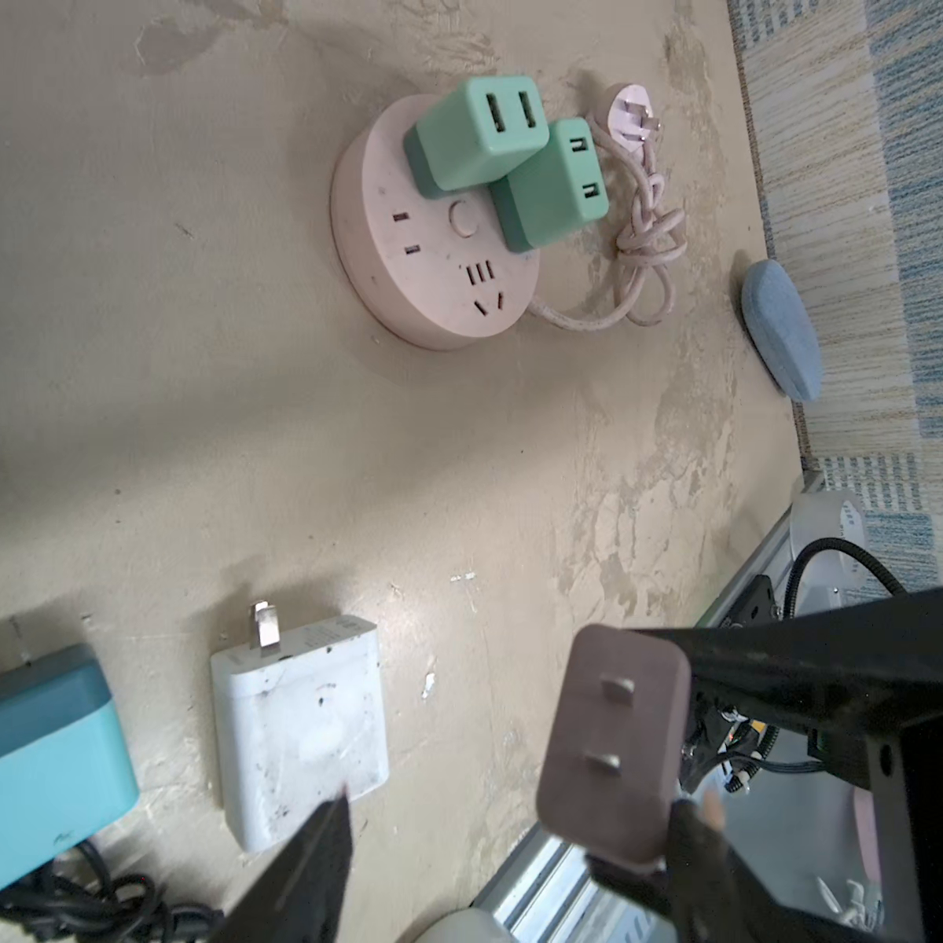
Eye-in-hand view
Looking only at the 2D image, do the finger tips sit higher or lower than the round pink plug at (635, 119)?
lower

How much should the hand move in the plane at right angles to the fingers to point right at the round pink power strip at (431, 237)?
36 millimeters to the left; 65 millimeters up

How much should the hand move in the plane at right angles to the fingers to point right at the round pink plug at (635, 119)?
81 millimeters to the right; 119 millimeters up

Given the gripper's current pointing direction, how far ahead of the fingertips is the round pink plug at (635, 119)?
351 millimeters

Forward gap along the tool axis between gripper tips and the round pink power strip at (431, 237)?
182 millimeters

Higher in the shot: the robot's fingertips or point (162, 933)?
the robot's fingertips

